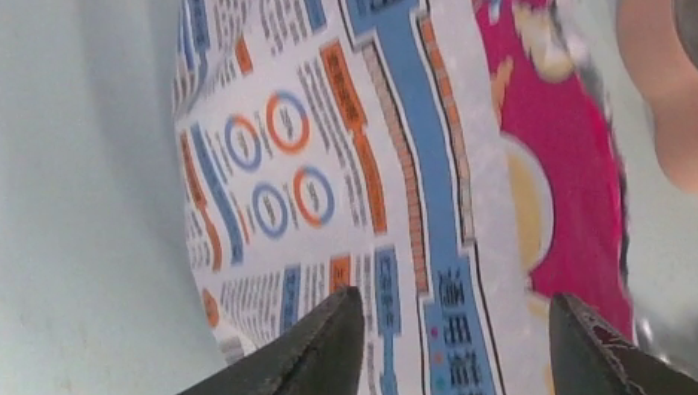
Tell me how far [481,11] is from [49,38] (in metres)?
0.34

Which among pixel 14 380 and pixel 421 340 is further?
pixel 14 380

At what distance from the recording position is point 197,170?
11.90 inches

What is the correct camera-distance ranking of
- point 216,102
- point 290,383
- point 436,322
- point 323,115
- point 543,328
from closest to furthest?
point 290,383 → point 543,328 → point 436,322 → point 323,115 → point 216,102

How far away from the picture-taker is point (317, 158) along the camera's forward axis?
0.24 metres

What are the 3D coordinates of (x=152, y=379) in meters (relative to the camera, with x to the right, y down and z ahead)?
(-0.119, 0.113, 0.416)

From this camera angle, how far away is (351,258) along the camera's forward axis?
9.13 inches

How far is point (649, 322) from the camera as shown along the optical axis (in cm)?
47.4

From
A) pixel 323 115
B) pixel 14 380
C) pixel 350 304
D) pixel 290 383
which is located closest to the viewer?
pixel 290 383

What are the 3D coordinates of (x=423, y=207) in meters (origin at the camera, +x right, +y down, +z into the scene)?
(0.024, 0.003, 0.202)

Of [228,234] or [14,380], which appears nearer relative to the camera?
[228,234]

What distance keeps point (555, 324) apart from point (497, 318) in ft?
0.14

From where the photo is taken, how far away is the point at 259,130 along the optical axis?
261 millimetres

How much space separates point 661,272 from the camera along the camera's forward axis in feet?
1.58

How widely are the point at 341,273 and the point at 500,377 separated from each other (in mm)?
76

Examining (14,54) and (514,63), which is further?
(14,54)

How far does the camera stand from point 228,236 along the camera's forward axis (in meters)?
0.29

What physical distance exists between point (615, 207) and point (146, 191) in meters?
0.34

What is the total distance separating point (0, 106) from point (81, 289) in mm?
121

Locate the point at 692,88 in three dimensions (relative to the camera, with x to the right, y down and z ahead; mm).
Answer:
(266, -85, 462)

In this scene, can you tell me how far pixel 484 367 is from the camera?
0.18 metres

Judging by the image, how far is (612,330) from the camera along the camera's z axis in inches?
4.31
